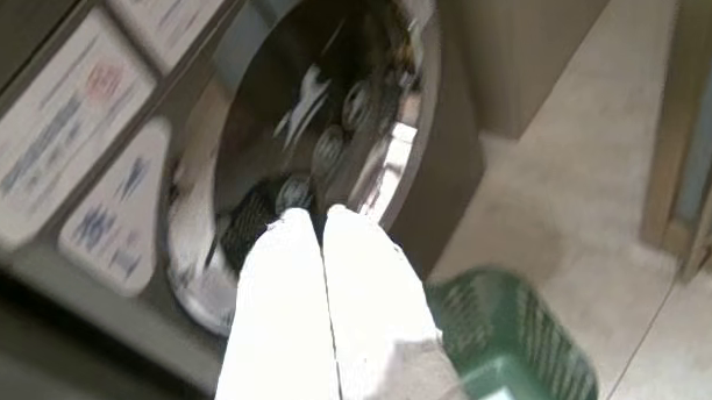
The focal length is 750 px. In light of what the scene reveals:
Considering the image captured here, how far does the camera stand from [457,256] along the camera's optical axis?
146.3 centimetres

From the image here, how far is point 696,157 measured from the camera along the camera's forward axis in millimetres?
1138

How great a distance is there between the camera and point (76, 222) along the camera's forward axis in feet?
2.215

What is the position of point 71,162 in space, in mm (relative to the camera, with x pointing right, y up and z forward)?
(-250, 34, 643)

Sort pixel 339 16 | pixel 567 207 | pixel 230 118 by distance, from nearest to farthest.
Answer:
1. pixel 230 118
2. pixel 339 16
3. pixel 567 207

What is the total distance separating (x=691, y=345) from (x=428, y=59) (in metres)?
0.661

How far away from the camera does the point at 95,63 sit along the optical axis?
2.053 feet

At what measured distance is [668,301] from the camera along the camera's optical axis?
4.496ft

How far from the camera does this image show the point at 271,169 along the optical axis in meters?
0.939

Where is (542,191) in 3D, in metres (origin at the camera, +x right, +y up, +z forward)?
(0.347, 0.013, 1.500)

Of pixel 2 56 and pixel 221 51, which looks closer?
pixel 2 56

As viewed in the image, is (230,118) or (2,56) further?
(230,118)

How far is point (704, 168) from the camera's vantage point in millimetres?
1148

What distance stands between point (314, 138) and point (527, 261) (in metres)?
0.606

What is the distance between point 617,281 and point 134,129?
994 millimetres

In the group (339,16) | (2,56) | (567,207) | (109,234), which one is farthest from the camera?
(567,207)

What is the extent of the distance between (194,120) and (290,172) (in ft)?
0.757

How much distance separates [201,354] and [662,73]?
3.591 feet

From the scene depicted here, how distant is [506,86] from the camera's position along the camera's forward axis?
1.430m

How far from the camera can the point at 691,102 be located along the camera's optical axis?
3.467 feet

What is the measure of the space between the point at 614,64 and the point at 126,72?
1185 mm

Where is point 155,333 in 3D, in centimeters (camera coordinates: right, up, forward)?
(-23.6, -15.6, 85.9)
